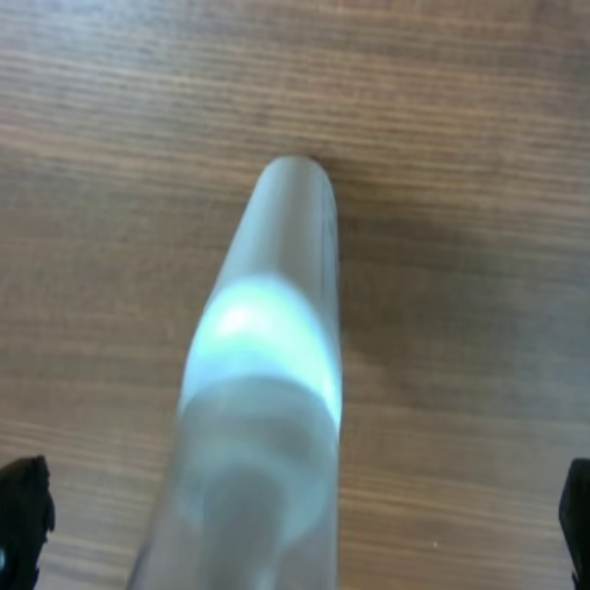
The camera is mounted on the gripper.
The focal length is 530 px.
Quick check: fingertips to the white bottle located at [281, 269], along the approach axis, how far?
Close to 1.9 cm.
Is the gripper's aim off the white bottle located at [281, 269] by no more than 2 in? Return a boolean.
True
